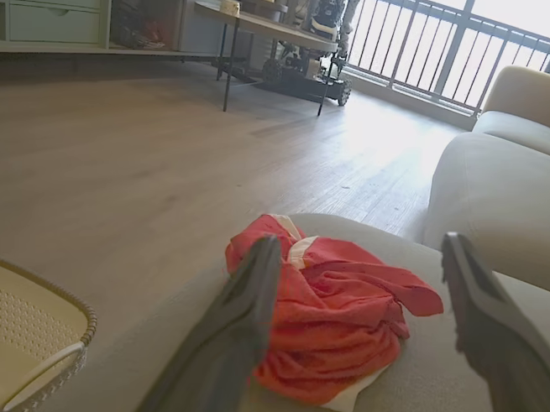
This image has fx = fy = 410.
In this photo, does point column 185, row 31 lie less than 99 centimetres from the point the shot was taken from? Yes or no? no
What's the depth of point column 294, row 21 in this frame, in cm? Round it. 261 centimetres
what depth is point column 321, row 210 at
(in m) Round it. 1.35 metres
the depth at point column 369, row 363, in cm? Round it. 29 centimetres
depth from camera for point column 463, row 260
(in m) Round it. 0.09 metres
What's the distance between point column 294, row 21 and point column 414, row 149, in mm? 1166 millimetres
